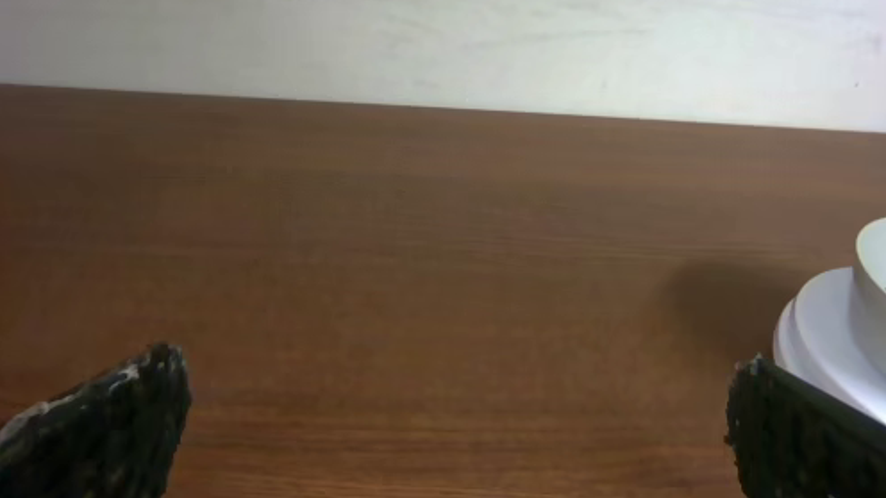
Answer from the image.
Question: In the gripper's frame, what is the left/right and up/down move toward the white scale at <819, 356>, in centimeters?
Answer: 17.4 centimeters right / 13.1 centimeters down

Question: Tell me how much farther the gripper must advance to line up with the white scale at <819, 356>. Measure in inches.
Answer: roughly 5.8 inches

